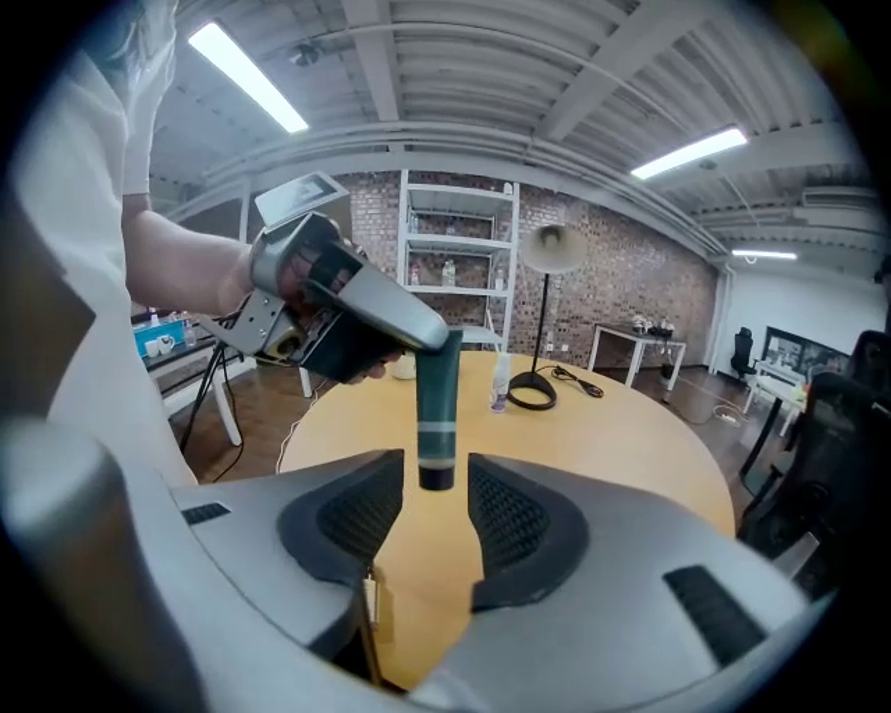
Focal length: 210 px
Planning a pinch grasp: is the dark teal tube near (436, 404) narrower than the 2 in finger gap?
Yep.
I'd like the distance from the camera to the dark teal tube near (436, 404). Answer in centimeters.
Somewhere near 13.2 cm.
